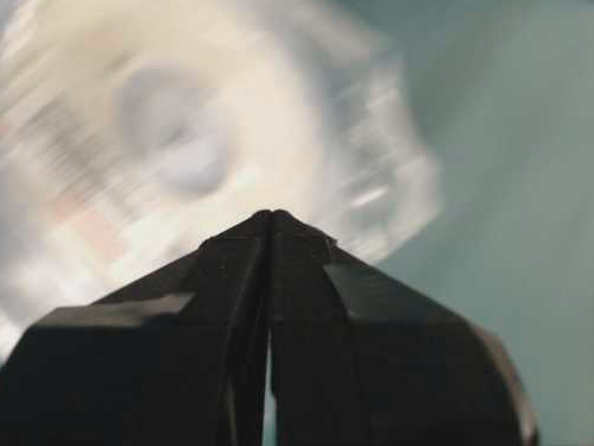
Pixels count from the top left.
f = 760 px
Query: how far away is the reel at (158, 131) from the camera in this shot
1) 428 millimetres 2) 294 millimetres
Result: 2
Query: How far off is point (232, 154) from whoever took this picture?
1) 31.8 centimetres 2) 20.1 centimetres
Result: 1
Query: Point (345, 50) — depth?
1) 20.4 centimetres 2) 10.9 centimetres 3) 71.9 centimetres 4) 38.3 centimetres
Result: 4
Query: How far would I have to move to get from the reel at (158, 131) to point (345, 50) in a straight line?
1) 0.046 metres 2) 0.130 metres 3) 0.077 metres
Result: 2
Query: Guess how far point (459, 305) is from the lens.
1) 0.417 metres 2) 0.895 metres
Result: 1
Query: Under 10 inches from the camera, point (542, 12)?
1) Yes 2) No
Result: 2
